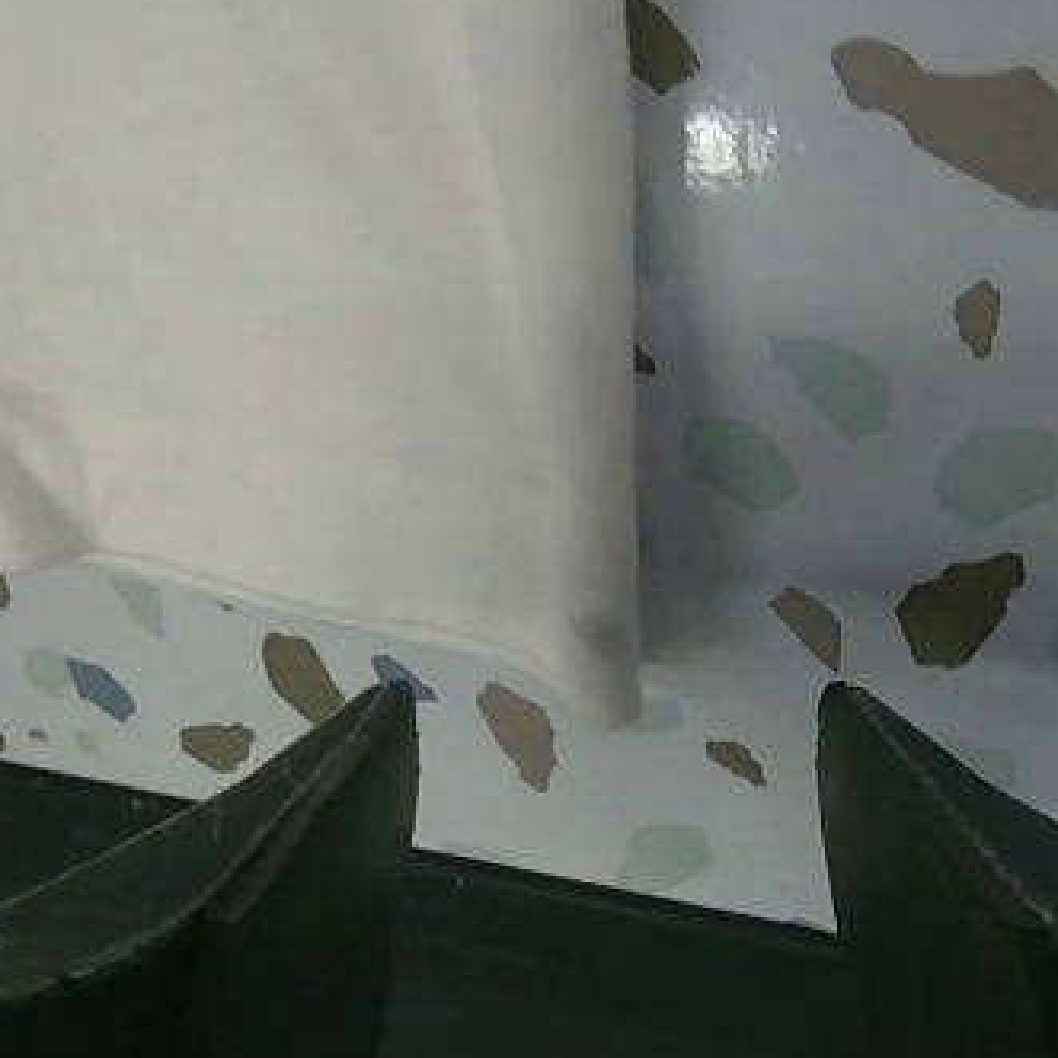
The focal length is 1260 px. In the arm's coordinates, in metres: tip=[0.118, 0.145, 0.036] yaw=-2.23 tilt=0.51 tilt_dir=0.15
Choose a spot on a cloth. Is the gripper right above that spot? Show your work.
Cloth: at (129, 174)
Going straight down, the gripper lands at: (696, 592)
Gap right in the picture ≈ -0.081 m
Gap up in the picture ≈ 0.050 m
Picture right, in the arm's axes = (cos(yaw), sin(yaw)) = (cos(-2.23), sin(-2.23)) = (-0.612, -0.790)
Picture up, in the arm's axes = (-sin(yaw), cos(yaw)) = (0.790, -0.612)
Move = gap right × picture right + gap up × picture up = -0.081 × (-0.612, -0.790) + 0.050 × (0.790, -0.612) = (0.089, 0.033) m
Goal = tip + move = (0.118, 0.145) + (0.089, 0.033) = (0.207, 0.178) m
Length of the move = √(0.089² + 0.033²) = 0.095 m
Lined up (within 0.02 m)? 0.095 ≥ 0.02, so no
